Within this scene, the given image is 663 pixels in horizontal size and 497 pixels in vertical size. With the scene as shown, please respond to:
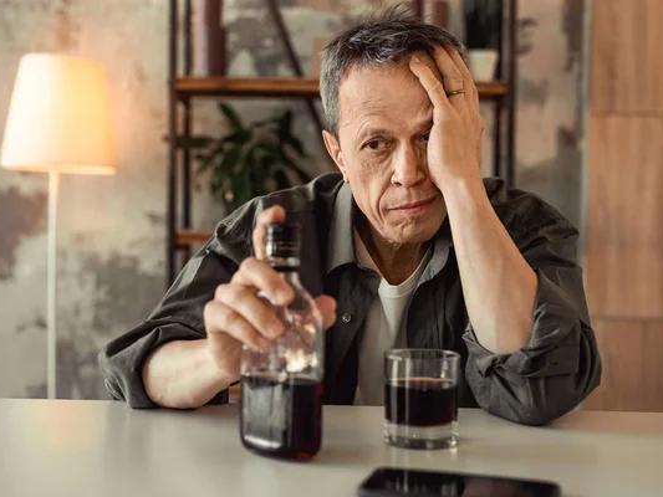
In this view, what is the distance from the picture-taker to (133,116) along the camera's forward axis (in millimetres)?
3111

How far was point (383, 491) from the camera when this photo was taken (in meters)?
0.79

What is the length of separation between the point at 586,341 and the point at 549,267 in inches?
7.7

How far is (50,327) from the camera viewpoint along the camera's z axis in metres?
3.01

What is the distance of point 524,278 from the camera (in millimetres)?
1265

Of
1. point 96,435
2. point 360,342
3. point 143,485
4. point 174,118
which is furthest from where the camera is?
point 174,118

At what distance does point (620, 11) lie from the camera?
2761 millimetres

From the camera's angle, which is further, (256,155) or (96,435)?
(256,155)

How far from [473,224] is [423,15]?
1591 mm

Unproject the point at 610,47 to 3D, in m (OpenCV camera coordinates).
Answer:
(0.90, -0.65, 2.77)

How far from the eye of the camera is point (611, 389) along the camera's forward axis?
2790 mm

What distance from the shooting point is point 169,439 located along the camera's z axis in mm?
1040

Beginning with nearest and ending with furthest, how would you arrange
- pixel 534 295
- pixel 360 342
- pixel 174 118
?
1. pixel 534 295
2. pixel 360 342
3. pixel 174 118

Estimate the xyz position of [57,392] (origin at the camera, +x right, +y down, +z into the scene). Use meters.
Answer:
(-1.02, 0.54, 3.20)

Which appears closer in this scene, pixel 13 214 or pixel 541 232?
pixel 541 232

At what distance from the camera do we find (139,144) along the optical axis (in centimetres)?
312

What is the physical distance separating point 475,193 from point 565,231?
285 mm

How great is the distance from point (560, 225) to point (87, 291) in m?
2.10

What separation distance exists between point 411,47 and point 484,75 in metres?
1.37

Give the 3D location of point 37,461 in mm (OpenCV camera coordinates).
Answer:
(-317, 231, 926)

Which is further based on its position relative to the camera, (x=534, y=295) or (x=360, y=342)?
(x=360, y=342)

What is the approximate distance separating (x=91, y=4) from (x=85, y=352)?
1281 mm

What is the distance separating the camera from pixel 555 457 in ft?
3.20
